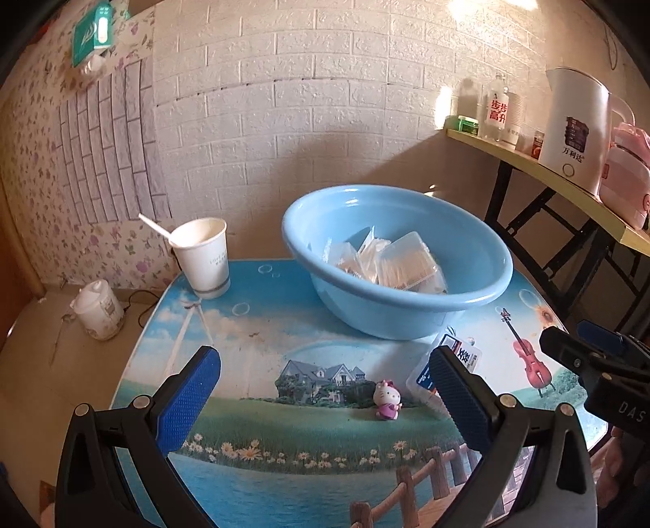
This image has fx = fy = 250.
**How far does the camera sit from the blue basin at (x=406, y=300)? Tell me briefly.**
Maybe 6.2 inches.

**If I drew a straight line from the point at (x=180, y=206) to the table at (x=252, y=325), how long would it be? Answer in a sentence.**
It's about 26.7 inches.

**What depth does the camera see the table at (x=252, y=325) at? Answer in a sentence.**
It's about 10.3 inches away.

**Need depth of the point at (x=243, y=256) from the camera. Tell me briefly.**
Estimated at 33.4 inches.

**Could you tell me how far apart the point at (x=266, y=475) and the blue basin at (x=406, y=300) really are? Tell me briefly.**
Roughly 6.5 inches in a straight line.

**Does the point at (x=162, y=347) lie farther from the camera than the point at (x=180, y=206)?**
No.

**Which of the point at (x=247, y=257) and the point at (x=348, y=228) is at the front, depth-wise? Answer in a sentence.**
That's the point at (x=348, y=228).

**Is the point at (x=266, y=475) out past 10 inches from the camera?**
No.

